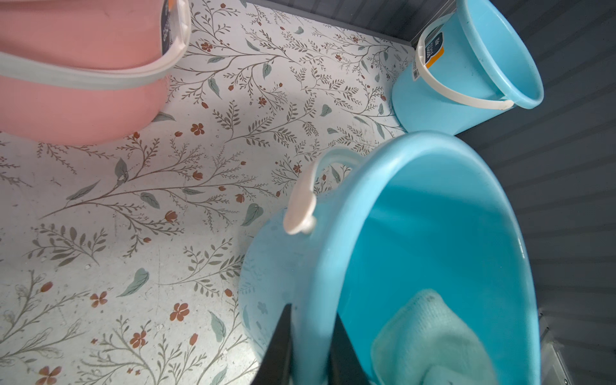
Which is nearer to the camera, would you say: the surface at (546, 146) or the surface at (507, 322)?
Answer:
the surface at (507, 322)
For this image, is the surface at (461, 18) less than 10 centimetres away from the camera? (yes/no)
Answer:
no
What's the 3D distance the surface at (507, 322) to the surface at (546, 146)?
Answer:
50.9 centimetres
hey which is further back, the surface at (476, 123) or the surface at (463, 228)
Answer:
the surface at (476, 123)
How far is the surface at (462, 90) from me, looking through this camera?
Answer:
35.2 centimetres
